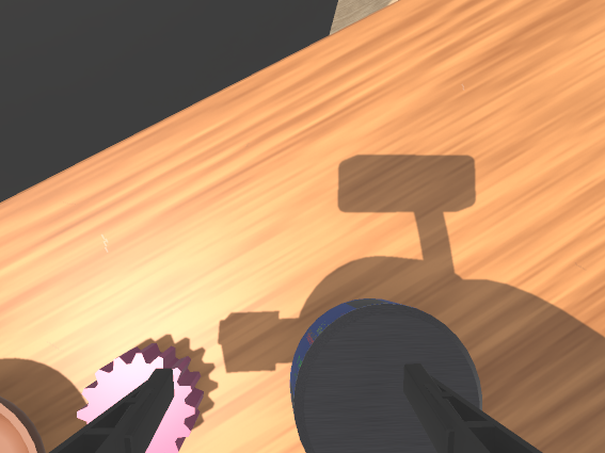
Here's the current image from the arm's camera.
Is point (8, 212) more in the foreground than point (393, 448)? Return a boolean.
false

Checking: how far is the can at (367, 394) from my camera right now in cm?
14.4 centimeters

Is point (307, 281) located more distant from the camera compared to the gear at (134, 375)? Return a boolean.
true

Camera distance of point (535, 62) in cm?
21.3 centimeters

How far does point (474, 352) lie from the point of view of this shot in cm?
18.7 centimeters

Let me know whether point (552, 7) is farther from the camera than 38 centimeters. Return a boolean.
false

